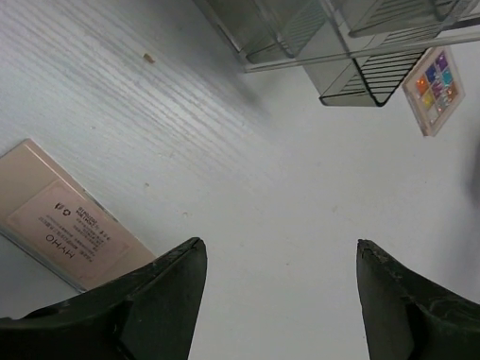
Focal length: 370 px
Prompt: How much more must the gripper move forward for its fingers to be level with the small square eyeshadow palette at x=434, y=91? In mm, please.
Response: 265mm

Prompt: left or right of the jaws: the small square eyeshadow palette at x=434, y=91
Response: right

